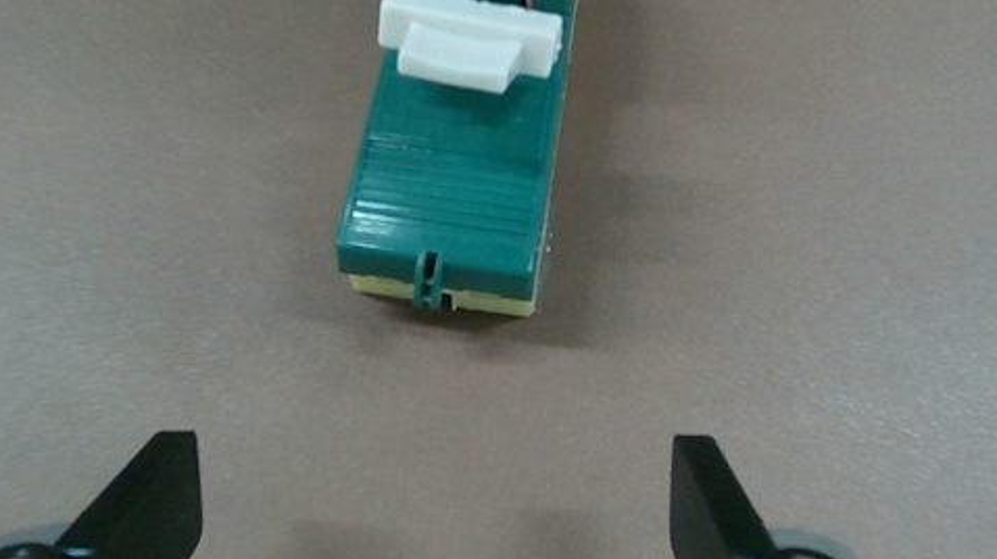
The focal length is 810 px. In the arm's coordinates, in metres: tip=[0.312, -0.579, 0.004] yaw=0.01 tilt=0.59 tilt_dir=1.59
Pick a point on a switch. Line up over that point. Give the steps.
Switch: at (455, 136)
Going straight down, the gripper lands at: (440, 490)
Error right in the image ≈ 0.005 m
Error up in the image ≈ 0.071 m
Image right, in the arm's axes = (cos(yaw), sin(yaw)) = (cos(0.01), sin(0.01)) = (1.000, 0.010)
Image up, in the arm's axes = (-sin(yaw), cos(yaw)) = (-0.010, 1.000)
Move = error right × image right + error up × image up = 0.005 × (1.000, 0.010) + 0.071 × (-0.010, 1.000) = (0.004, 0.071) m
Target = tip + move = (0.312, -0.579) + (0.004, 0.071) = (0.316, -0.508) m
Distance to move = √(0.004² + 0.071²) = 0.071 m
Lined up to begin with (within 0.02 m)? 0.071 ≥ 0.02, so no
